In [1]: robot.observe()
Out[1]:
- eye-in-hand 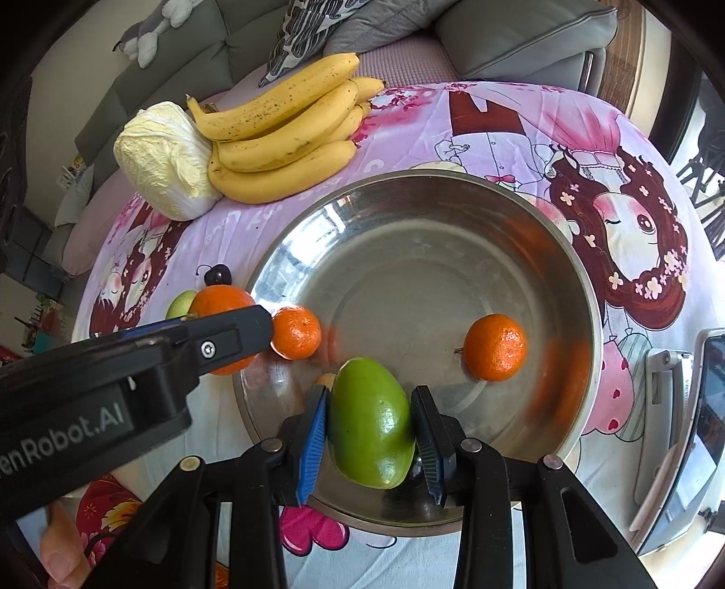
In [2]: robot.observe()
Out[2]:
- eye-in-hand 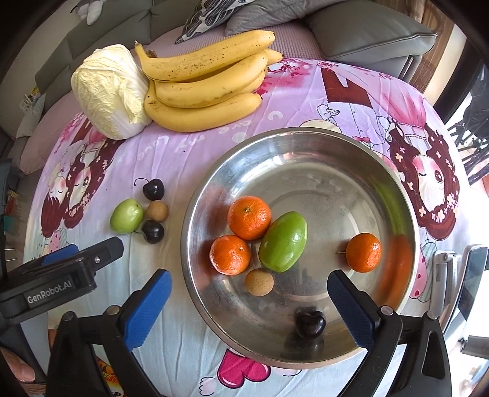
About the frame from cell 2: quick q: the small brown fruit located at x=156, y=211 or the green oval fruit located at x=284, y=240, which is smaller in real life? small brown fruit
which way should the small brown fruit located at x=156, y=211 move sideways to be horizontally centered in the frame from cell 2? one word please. right
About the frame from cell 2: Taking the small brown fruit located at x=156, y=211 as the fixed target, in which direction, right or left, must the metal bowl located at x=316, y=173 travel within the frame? left
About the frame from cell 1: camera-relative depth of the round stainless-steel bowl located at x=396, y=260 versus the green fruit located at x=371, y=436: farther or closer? farther
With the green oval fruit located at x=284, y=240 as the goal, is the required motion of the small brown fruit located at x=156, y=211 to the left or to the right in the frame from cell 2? right
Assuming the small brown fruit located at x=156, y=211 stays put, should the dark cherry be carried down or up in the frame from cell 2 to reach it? up
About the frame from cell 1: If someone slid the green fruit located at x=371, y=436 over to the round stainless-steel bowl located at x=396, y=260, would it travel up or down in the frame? up
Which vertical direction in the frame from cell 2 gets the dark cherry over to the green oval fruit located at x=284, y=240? up
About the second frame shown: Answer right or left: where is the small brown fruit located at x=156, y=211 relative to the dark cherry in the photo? left
